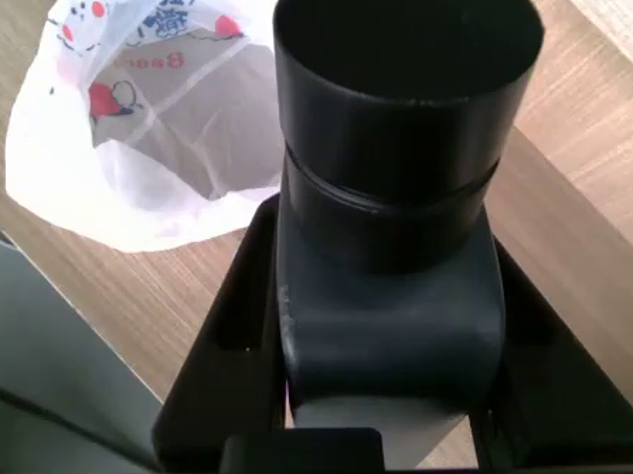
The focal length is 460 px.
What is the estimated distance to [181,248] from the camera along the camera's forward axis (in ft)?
1.436

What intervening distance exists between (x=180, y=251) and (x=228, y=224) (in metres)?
0.076

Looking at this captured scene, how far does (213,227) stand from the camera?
385 mm

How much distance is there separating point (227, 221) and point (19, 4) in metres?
0.265

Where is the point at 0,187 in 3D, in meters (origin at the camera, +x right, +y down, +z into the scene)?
(-0.268, -0.042, 0.392)

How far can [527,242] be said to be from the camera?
471mm

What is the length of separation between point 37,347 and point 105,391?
0.158 m

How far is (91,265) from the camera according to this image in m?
0.413

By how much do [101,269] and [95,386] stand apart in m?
0.616

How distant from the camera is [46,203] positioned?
1.079ft

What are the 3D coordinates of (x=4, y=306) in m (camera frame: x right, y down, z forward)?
(-0.613, 0.137, 0.912)

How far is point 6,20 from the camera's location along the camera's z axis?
0.395 meters

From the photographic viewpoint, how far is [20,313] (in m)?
0.915

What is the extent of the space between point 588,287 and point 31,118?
52.2cm

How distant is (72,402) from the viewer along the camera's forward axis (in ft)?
2.954

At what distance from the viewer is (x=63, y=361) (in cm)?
91.3

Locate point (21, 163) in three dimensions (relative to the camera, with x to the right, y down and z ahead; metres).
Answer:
(-0.207, -0.052, 0.324)
